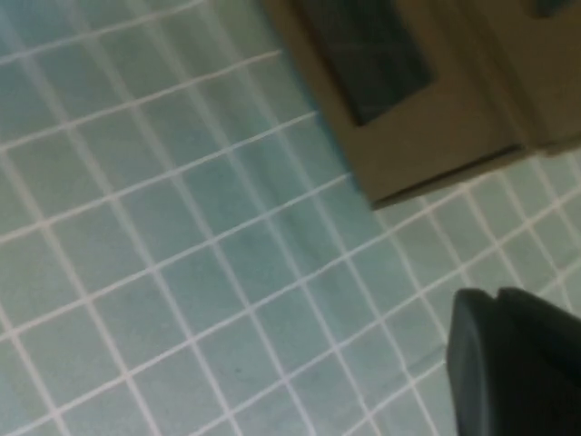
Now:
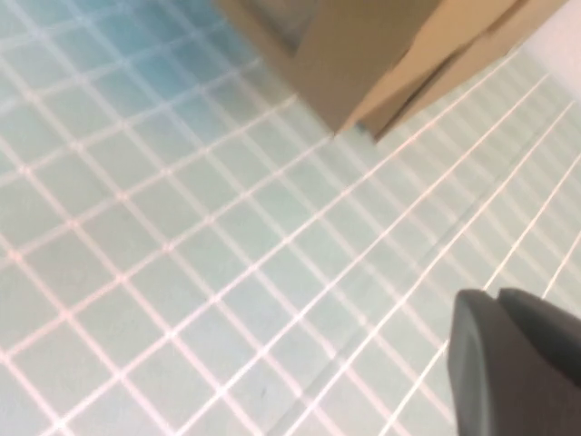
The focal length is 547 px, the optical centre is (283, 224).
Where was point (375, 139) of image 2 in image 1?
[373, 206]
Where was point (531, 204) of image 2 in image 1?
hidden
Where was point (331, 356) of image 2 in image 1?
out of view
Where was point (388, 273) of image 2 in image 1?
[316, 407]
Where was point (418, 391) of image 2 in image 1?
out of view
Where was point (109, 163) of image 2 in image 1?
out of view
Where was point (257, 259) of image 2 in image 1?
[134, 368]
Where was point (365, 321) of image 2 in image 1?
out of view
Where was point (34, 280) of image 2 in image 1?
out of view
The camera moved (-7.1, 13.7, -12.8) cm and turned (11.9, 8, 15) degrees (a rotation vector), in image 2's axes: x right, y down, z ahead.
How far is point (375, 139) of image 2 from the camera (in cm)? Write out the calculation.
Same point in image 1: (373, 206)
Lens distortion: small
Corrected for the turn = (373, 206) rotated by (-11.9, -8, -15) degrees = (304, 306)
Shift in y = 306 - 139 = 167 px
Pixels from centre = 306 - 224 = 82 px
Depth = (focal length · move down - pixels from centre · move ahead) / shift = (547 · 13.7 - 82 · (-12.8)) / 167 = (7493.9 - (-1049.6)) / 167 = 8543.5 / 167 = 51.2 cm
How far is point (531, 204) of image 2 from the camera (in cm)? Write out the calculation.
Same point in image 1: hidden, so can't triangulate
Depth ≈ 56.1 cm
